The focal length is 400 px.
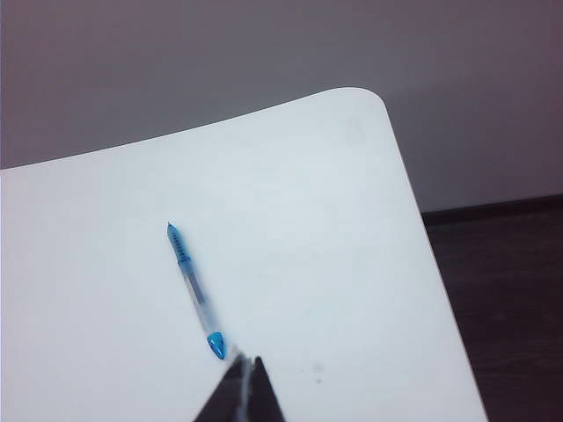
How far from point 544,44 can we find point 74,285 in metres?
0.83

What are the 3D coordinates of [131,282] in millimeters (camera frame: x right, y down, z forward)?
(-127, 60, 329)

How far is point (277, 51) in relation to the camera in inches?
28.06

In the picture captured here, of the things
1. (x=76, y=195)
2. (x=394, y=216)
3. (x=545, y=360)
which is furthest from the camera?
(x=545, y=360)

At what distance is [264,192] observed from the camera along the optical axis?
0.36 metres

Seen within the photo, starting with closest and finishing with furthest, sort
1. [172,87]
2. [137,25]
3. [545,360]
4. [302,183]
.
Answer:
[302,183] < [137,25] < [172,87] < [545,360]

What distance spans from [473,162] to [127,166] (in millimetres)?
828

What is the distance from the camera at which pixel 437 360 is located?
0.24m

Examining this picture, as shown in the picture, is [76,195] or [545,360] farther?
[545,360]

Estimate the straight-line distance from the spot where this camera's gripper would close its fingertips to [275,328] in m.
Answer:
0.18

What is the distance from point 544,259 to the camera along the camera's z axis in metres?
1.12

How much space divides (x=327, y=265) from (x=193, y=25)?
0.55m

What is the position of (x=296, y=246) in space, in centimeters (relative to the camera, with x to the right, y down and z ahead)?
(0.8, 2.9, 31.8)

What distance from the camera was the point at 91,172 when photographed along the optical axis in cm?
44.6

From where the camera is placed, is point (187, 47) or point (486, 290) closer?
point (187, 47)

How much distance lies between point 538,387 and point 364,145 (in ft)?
2.93

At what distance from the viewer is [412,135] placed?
2.931 feet

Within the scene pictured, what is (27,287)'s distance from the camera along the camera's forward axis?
1.156 ft

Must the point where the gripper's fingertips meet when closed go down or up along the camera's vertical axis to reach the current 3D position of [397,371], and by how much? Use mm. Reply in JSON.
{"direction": "down", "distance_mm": 59}

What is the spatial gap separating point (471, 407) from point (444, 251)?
41.43 inches

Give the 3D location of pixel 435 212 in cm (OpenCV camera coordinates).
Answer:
(43.2, 0.8, 116.8)

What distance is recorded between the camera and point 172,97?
786 millimetres

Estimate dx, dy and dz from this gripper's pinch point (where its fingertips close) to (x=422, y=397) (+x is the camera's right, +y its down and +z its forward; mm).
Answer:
(86, 69, 131)

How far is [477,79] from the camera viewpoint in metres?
0.78

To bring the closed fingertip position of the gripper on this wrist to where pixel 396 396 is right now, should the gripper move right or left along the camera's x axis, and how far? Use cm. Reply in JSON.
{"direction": "right", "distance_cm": 7.2}

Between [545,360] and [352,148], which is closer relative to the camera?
[352,148]

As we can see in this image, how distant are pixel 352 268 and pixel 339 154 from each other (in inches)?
5.02
